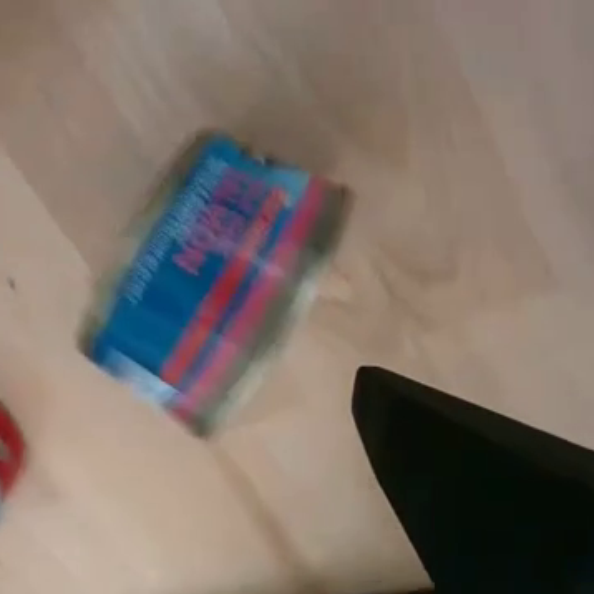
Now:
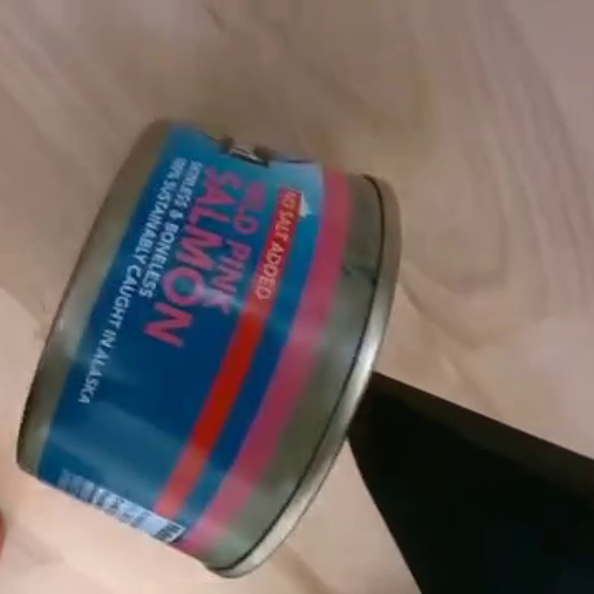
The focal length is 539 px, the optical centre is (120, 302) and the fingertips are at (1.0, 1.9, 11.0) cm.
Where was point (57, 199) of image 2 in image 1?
[126, 174]
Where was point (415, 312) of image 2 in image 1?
[386, 296]
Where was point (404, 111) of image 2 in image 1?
[384, 144]
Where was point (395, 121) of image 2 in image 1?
[378, 150]
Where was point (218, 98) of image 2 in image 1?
[256, 117]
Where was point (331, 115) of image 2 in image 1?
[336, 139]
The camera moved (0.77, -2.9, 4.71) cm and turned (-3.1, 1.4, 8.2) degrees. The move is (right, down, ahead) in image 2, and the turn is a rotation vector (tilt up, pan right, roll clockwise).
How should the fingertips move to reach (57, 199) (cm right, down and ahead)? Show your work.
Match in image 1: (126, 174)
Lens distortion: small
With the camera's turn undone = (126, 174) rotated by (3.1, -1.4, -8.2) degrees = (92, 144)
Disparity in y = 144 - 199 = -55 px
Pixels from centre = 144 - 302 = -158 px
Depth = (focal length × move down - pixels from centre × move ahead) / disparity = (539 × (-2.9) - (-158) × 4.71) / (-55) = (-1563.1 - (-744.18)) / (-55) = -818.92 / (-55) = 14.9 cm
Right of the camera = (x - centre x) × depth / focal length = (57 - 120) × 14.9 / 539 = -1.7 cm
Down from the camera = (y - centre y) × depth / focal length = (199 - 302) × 14.9 / 539 = -2.8 cm
Offset = (right, down, depth) - fingertips = (-1.7, -2.8, 14.9) - (1.0, 1.9, 11.0) = (-2.7, -4.7, 3.9) cm
If I closed now, would that point be between the fingertips? no
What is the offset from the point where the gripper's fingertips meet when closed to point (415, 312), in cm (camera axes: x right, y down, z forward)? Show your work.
Match in image 1: (386, 296)
Lens distortion: small
With the camera's turn undone = (386, 296) rotated by (3.1, -1.4, -8.2) degrees = (365, 230)
Disparity in y = 230 - 312 = -82 px
Pixels from centre = 230 - 302 = -72 px
Depth = (focal length × move down - pixels from centre × move ahead) / disparity = (539 × (-2.9) - (-72) × 4.71) / (-82) = (-1563.1 - (-339.12)) / (-82) = -1223.98 / (-82) = 14.9 cm
Right of the camera = (x - centre x) × depth / focal length = (415 - 120) × 14.9 / 539 = 8.2 cm
Down from the camera = (y - centre y) × depth / focal length = (312 - 302) × 14.9 / 539 = 0.3 cm
Offset = (right, down, depth) - fingertips = (8.2, 0.3, 14.9) - (1.0, 1.9, 11.0) = (7.2, -1.6, 3.9) cm
If I closed now, would that point be between the fingertips? no
